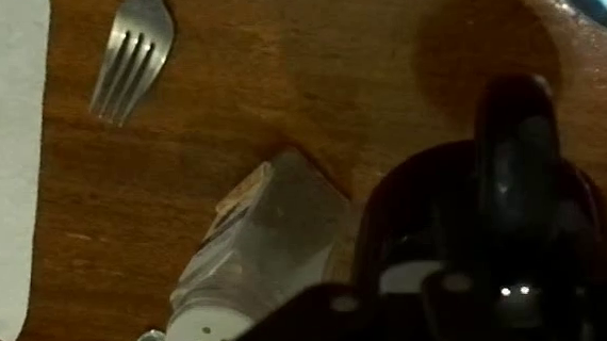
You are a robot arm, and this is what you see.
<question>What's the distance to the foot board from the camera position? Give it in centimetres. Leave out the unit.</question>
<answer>No foot board in this image.</answer>
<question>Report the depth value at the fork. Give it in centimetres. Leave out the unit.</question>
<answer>32.4</answer>
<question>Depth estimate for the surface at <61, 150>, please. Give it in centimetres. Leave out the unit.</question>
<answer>37.0</answer>
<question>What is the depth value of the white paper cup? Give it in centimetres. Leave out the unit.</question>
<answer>No white paper cup in view.</answer>
